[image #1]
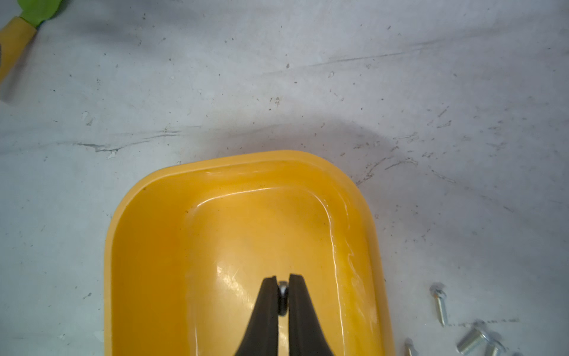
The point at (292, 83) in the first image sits 18.9 centimetres from the camera.
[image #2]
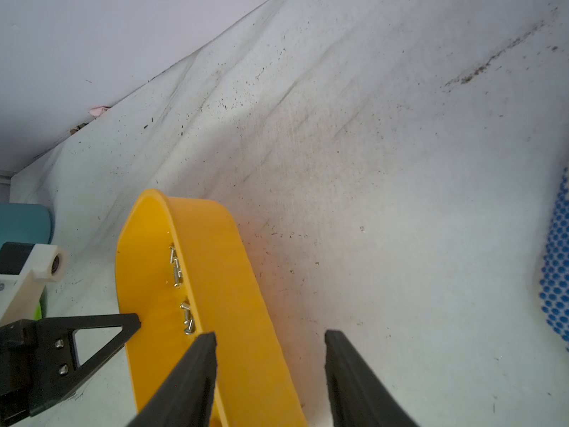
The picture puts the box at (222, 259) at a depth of 17.3 centimetres.
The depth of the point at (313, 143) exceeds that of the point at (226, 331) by 8.0 centimetres.
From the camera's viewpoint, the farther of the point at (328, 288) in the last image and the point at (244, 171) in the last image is the point at (244, 171) in the last image.
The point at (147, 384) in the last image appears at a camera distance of 23.1 centimetres.
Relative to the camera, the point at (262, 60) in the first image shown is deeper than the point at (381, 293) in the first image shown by 8.9 centimetres.
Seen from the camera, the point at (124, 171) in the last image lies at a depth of 36.1 centimetres.
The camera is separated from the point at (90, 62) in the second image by 29.7 centimetres.
